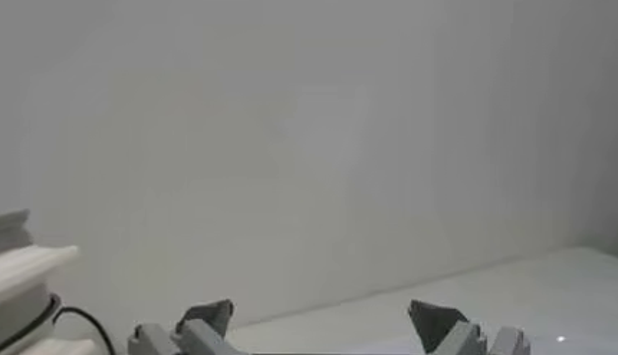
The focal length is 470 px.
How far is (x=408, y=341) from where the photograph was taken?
1.531 feet

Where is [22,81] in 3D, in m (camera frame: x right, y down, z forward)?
(-0.365, -0.122, 0.594)

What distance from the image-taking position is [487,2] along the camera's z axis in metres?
0.579

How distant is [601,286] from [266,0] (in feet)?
1.608

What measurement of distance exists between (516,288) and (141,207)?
0.467 m

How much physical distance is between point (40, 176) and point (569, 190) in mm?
686

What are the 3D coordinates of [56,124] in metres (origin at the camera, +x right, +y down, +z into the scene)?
(-0.325, -0.068, 0.599)

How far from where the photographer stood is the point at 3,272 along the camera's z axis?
228mm

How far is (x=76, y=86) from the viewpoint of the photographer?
23.35 inches

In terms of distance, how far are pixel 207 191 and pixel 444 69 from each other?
1.092ft

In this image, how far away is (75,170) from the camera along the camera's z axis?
60.4 cm

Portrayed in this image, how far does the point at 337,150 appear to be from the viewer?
0.595 m

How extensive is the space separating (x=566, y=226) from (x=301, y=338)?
14.74 inches

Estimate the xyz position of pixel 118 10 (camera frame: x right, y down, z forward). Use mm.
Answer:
(-234, -204, 579)

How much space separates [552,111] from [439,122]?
14.4 cm

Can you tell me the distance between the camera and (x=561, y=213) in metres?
0.612

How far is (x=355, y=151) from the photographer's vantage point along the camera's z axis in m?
0.595

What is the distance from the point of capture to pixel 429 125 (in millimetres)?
594
